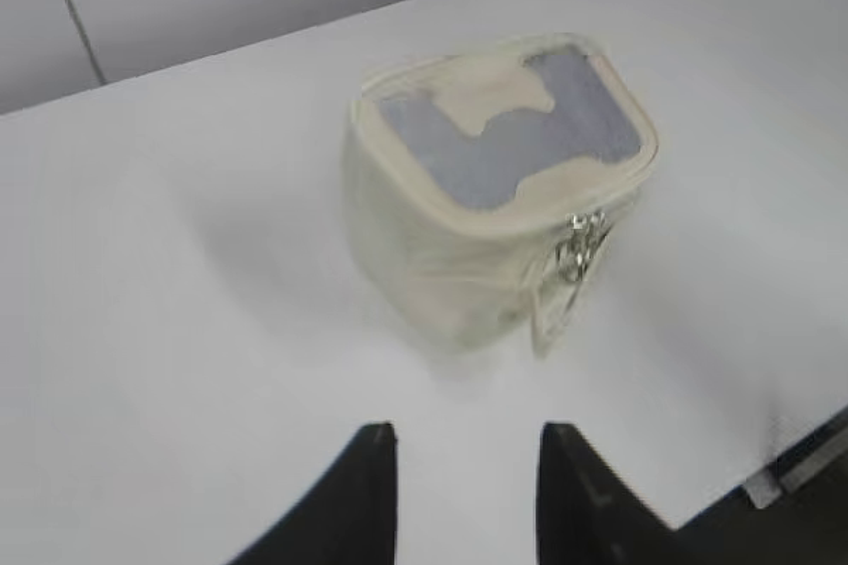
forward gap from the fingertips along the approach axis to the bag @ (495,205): 12.2 inches.
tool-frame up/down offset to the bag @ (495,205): 1.3 inches down.
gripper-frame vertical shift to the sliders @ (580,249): 2.8 inches down.
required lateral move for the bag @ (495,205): Right.
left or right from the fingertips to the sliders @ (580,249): Right.
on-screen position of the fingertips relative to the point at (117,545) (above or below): Above.
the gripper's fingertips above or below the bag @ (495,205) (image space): Below.
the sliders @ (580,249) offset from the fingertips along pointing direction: 13.5 inches.
